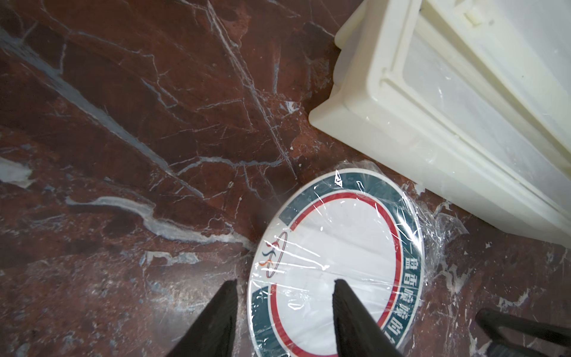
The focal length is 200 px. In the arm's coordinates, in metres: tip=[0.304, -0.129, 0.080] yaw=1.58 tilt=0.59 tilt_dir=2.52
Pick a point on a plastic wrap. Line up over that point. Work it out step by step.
Plastic wrap: pixel (349, 229)
Going straight down, the gripper lands at: (257, 252)
Gap right in the picture ~ 0.089 m
Gap up in the picture ~ 0.005 m
Picture right, in the arm's axes = (cos(yaw), sin(yaw)) = (cos(1.58), sin(1.58)) = (-0.009, 1.000)
Picture up, in the arm's axes = (-sin(yaw), cos(yaw)) = (-1.000, -0.009)
Move = gap right * picture right + gap up * picture up = 0.089 * (-0.009, 1.000) + 0.005 * (-1.000, -0.009) = (-0.006, 0.089) m
Target = tip + move = (0.304, -0.129) + (-0.006, 0.089) = (0.298, -0.040) m
Length of the move = sqrt((-0.006)**2 + 0.089**2) = 0.089 m
Lined up before the move (within 0.02 m)? 0.089 >= 0.02, so no
